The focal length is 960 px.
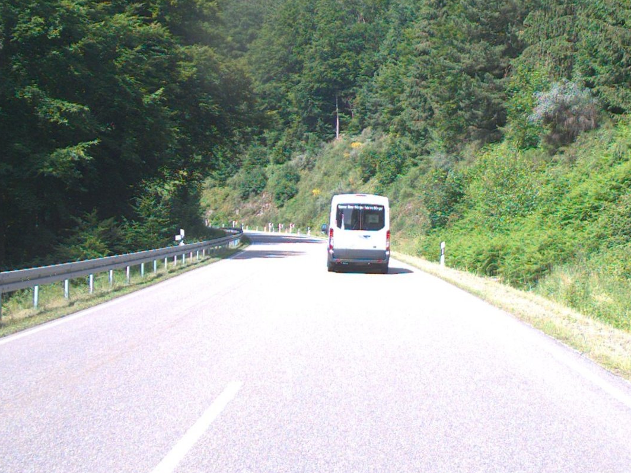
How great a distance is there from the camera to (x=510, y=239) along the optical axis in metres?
34.0

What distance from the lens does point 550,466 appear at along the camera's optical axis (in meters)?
6.13

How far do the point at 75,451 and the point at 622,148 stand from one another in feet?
98.6

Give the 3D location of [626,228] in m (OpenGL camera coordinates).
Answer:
(8.43, 0.21, -25.38)

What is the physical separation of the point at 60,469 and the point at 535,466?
10.0ft

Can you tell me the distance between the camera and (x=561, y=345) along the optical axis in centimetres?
1251

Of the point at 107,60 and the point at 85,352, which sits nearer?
the point at 85,352

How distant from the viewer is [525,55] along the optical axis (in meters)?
63.5

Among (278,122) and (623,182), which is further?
(278,122)

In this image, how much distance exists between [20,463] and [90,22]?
58999 millimetres

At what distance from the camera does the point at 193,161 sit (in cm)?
7540

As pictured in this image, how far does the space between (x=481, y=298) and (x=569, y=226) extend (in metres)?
10.1

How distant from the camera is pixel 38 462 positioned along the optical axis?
6524mm

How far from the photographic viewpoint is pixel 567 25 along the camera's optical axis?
6300 cm

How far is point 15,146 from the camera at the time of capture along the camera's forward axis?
52969 mm

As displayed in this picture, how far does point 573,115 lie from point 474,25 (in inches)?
1159

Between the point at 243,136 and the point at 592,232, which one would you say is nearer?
the point at 592,232

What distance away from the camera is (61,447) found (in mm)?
6931

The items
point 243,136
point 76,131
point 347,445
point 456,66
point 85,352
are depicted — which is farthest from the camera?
point 243,136

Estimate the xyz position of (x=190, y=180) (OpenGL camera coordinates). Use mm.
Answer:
(-9548, 4102, -74864)

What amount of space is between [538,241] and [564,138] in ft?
65.3

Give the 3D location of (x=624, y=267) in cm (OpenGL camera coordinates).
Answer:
(715, -69, -2168)

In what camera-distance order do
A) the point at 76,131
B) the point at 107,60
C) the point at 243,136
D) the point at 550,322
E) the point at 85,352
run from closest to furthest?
the point at 85,352, the point at 550,322, the point at 76,131, the point at 107,60, the point at 243,136
